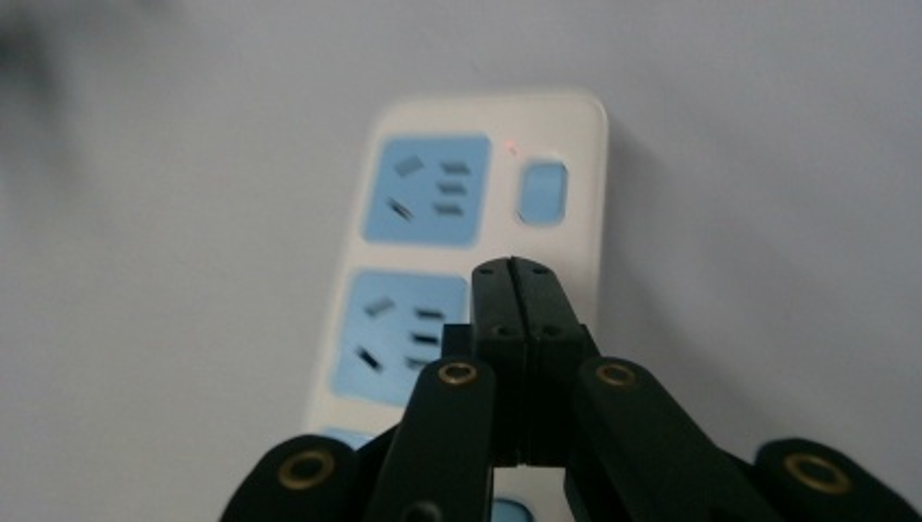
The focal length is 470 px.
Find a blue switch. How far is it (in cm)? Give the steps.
Location: (544, 192)
Opposite edges: (520, 193), (566, 193)
Size in the image = 566 − 520 = 46 px
True size ≈ 1.2 cm
Distance from the camera = focal length × true size / size in the image = 470 × 1.2 / 46 = 12.3 cm
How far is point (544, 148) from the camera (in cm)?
12.8
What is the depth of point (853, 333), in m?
0.119
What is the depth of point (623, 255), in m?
0.142
